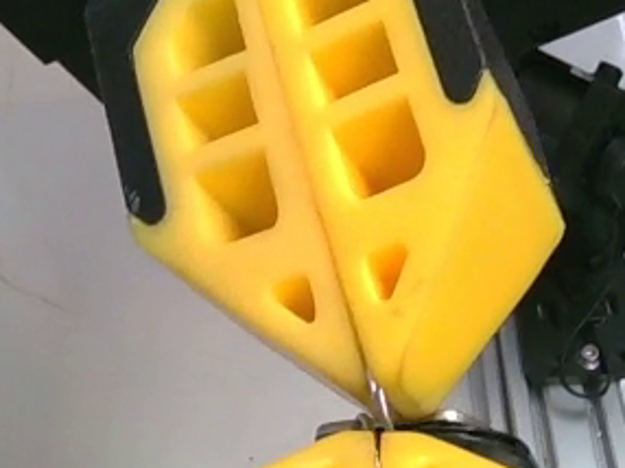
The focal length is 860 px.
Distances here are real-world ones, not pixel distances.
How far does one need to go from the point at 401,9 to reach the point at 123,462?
1.382 feet

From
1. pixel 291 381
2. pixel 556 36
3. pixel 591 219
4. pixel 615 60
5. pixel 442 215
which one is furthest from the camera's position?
pixel 291 381

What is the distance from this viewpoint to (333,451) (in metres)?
0.087

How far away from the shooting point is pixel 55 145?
651 mm

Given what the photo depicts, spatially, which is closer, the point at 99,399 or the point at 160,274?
the point at 99,399

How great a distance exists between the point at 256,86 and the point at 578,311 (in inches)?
16.12

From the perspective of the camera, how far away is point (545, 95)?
42.2cm

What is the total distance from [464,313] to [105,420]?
0.426m

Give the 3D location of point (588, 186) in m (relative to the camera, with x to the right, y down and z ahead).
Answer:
(0.140, -0.024, 0.426)

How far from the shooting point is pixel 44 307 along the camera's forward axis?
1.817ft

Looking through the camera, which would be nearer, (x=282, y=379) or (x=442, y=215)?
(x=442, y=215)

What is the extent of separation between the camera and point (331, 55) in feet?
0.352

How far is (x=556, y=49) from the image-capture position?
419 millimetres

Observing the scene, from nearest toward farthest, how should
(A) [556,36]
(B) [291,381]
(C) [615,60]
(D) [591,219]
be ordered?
(A) [556,36], (C) [615,60], (D) [591,219], (B) [291,381]

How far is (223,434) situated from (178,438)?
0.083 feet

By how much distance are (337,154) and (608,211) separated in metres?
0.366

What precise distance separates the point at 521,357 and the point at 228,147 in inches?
16.19

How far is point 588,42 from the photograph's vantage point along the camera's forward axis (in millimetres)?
408

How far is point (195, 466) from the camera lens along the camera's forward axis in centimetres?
47.4

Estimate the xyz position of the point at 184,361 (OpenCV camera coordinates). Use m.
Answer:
(-0.074, 0.074, 0.516)

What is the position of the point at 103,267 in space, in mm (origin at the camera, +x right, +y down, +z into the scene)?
(-134, 21, 569)

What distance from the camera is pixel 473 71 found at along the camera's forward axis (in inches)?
3.88
